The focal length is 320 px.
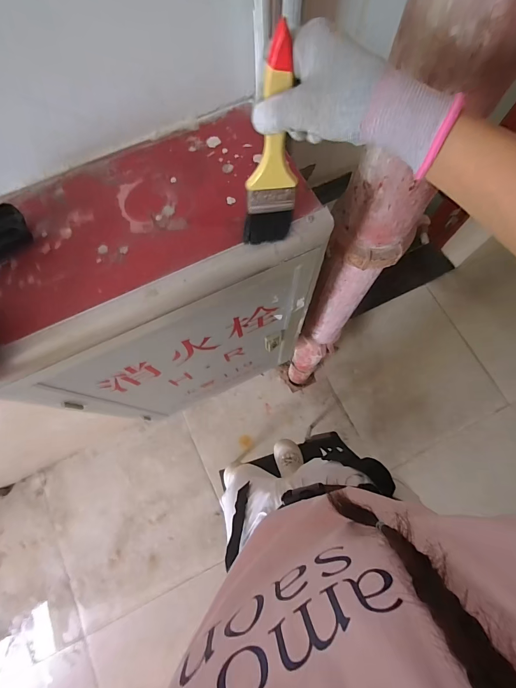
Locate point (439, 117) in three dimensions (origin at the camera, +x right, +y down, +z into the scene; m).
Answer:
(0.110, -0.137, 0.194)

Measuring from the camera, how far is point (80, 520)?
4.873ft

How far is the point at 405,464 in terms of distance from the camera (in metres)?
1.57

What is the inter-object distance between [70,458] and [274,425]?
100.4 centimetres

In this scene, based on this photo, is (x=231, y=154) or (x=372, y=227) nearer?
(x=231, y=154)

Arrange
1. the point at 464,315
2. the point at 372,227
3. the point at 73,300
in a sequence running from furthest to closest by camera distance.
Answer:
the point at 464,315, the point at 372,227, the point at 73,300

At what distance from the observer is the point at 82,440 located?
1.56 m

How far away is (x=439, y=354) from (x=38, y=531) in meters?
2.13

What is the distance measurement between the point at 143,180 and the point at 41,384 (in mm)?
265

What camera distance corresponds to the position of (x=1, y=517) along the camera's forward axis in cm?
142.3

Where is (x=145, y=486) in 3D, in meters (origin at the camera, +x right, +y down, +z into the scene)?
(-0.546, 0.694, 1.556)

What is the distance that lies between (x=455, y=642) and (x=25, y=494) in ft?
6.08

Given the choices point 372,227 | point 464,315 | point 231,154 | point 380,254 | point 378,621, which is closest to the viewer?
point 378,621

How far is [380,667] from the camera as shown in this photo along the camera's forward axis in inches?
5.63

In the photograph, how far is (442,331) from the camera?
5.795ft

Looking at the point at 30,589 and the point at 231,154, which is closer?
the point at 231,154

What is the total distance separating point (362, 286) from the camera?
0.62 meters

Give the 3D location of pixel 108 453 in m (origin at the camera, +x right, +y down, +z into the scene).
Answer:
(-0.737, 0.537, 1.576)

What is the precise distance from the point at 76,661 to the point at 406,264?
90.20 inches

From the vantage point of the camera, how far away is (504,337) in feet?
5.16

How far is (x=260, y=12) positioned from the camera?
1.030ft

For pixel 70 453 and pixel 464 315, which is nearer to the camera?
pixel 70 453

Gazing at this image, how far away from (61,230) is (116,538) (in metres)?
1.50
